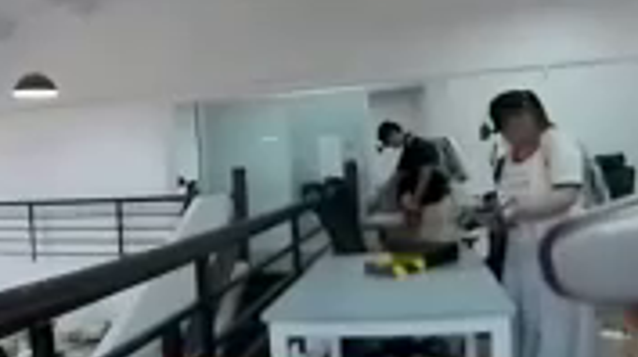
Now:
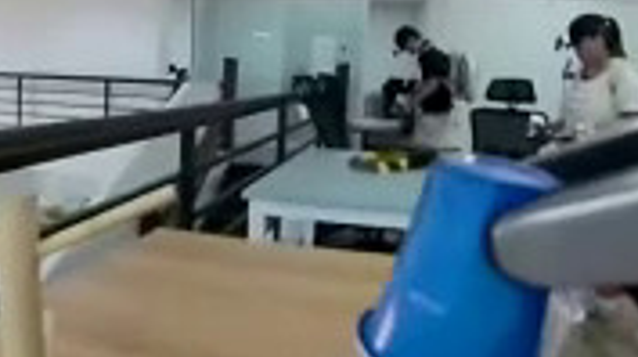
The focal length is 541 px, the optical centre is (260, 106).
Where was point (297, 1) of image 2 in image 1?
[297, 104]
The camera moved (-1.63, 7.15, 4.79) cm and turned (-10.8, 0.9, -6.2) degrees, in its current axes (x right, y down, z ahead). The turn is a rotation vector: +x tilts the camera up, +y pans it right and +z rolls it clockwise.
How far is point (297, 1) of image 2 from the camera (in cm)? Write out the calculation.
In image 1: (297, 104)
Lens distortion: small
Corrected for the turn = (297, 104) rotated by (10.8, -0.9, 6.2) degrees = (295, 5)
Disparity in y = 5 − 1 = 4 px, too small to triangulate
Depth ≈ 631.4 cm
